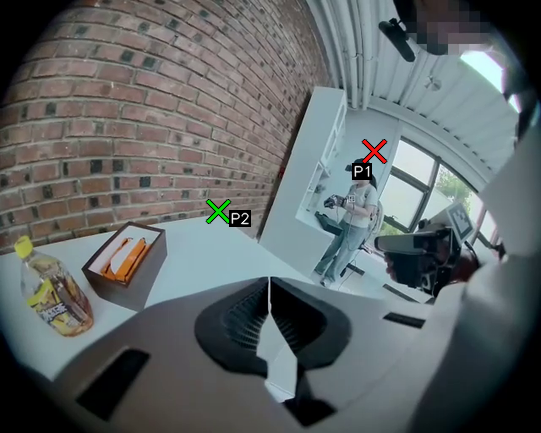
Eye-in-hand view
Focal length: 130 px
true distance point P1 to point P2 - 91.6 inches.
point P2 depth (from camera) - 29.1 inches.
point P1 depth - 61.0 inches.
